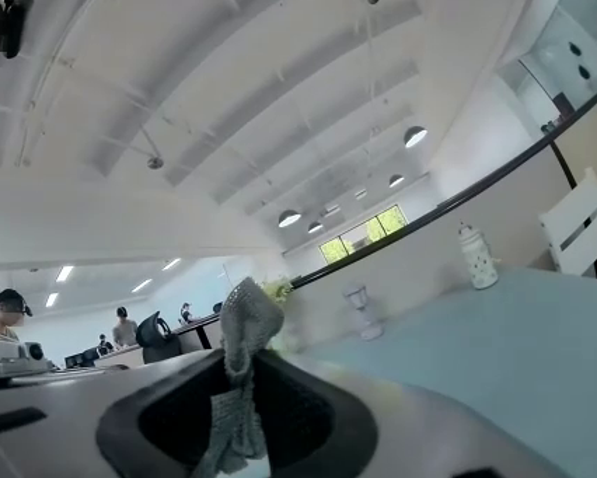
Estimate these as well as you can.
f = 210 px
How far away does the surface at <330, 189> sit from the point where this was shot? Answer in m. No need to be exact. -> 6.0 m
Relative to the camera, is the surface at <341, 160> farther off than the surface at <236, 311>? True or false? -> True
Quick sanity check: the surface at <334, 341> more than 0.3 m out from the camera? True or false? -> True
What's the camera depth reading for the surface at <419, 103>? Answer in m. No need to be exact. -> 4.6 m
